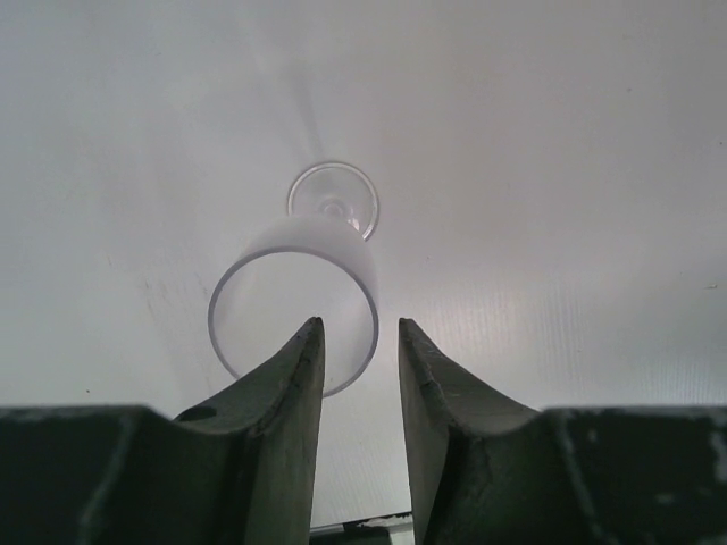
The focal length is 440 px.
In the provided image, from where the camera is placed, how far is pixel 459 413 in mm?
71

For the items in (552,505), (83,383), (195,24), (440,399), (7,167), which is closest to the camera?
(552,505)

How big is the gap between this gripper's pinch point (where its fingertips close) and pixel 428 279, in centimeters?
21.2

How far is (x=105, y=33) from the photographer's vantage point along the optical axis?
0.299 metres

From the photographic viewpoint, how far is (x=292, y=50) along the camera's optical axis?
11.92 inches

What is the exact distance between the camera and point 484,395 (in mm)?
83

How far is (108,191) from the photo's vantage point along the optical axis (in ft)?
1.089

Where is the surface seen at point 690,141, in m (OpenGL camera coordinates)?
(0.238, 0.097, -0.322)

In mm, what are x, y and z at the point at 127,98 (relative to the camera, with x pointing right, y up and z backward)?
(-170, 125, -312)

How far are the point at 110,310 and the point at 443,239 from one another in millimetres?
278

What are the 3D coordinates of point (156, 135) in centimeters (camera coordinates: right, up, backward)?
(-15.4, 10.0, -32.0)

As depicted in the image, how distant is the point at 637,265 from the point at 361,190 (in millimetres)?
229

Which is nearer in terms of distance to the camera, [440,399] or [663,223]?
[440,399]

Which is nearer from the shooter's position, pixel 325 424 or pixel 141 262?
pixel 141 262

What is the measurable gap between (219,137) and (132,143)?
0.065 metres

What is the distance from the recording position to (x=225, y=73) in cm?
30.7

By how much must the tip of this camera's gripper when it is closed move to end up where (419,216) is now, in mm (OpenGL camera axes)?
(43, 62, -190)

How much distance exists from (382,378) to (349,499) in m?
0.137

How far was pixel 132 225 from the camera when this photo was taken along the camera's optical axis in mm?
340

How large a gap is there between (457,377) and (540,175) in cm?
27.8

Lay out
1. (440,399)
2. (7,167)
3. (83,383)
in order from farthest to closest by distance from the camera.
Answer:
(83,383)
(7,167)
(440,399)

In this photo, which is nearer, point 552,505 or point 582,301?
point 552,505

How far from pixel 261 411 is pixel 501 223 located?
11.81 inches

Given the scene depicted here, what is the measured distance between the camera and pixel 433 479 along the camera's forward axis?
0.067 meters

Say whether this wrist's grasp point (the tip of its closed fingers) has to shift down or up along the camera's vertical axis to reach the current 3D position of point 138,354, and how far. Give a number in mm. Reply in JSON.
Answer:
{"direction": "down", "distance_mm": 51}

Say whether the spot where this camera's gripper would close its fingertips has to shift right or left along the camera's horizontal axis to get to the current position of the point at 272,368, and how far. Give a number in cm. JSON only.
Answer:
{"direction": "left", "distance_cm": 1.9}

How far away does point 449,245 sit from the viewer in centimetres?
34.6
